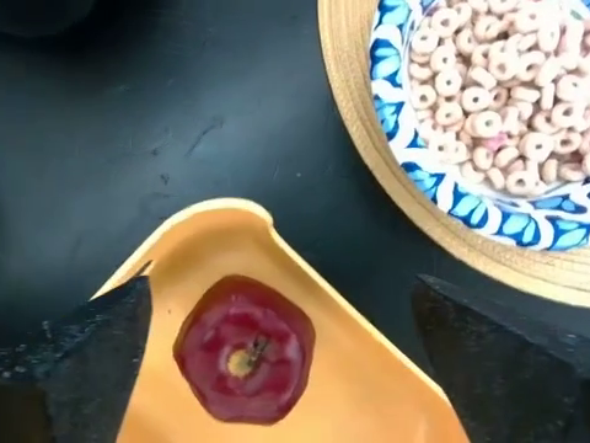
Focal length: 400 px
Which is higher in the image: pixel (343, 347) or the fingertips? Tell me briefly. The fingertips are higher in the image.
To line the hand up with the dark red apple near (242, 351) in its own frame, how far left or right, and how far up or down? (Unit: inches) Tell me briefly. The gripper should go 0.5 inches left and 1.9 inches down.
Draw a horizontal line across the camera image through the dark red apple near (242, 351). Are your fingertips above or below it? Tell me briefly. The fingertips appear above the dark red apple near (242, 351) in the camera image.
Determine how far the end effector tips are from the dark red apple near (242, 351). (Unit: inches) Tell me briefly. It's 2.4 inches.
